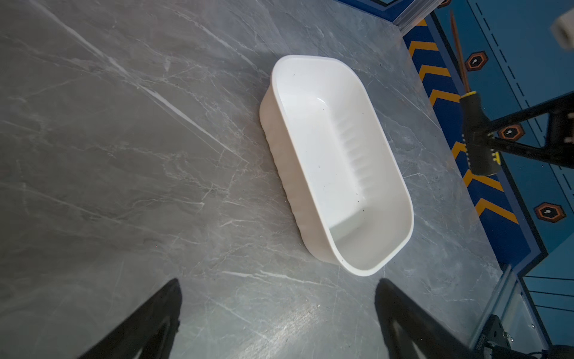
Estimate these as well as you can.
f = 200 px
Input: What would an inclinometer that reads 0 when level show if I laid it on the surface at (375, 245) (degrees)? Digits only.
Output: 80
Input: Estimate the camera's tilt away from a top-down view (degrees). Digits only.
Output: 35
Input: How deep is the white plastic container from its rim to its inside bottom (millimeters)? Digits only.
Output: 63
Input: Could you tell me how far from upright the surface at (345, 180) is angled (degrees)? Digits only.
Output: 89
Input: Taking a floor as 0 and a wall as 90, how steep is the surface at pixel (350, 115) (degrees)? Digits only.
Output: 76
